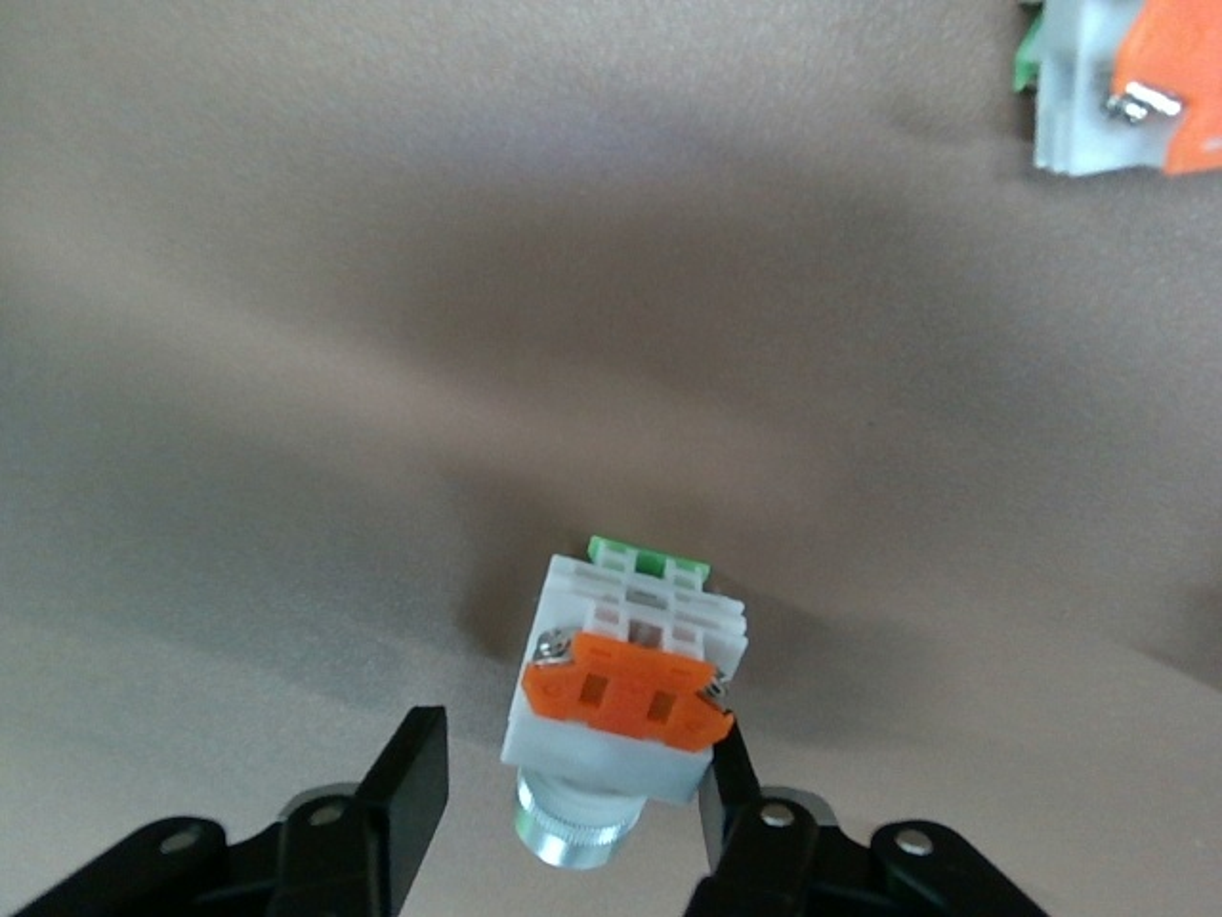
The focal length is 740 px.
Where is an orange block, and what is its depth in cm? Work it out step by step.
Location: (625, 688)
Endpoints: (529, 665), (732, 714)
Size in pixels = sqrt((732 - 529)^2 + (714 - 665)^2) = 209 px
Actual size ≈ 3.5 cm
Distance = focal length * actual size / size in pixels = 740 * 3.5 / 209 = 12.4 cm
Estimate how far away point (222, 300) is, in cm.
12.6
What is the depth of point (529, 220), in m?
0.116
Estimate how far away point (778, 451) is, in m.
0.133
